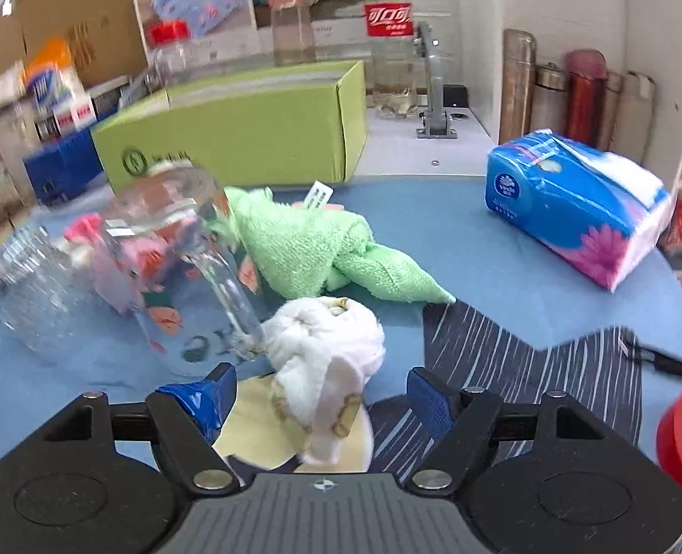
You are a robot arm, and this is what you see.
the spot at pixel (x=582, y=357)/the spot at pixel (x=560, y=118) farther from lens: the spot at pixel (x=560, y=118)
farther item, the spot at pixel (x=469, y=354) vs the spot at pixel (x=335, y=462): the spot at pixel (x=469, y=354)
the spot at pixel (x=297, y=317) range from camera: 0.16 metres
Euclidean the spot at pixel (x=110, y=218)–the spot at pixel (x=560, y=118): 0.65 metres
the spot at pixel (x=110, y=218) camera distance: 0.16 metres
the spot at pixel (x=219, y=355) z-depth: 0.19 metres
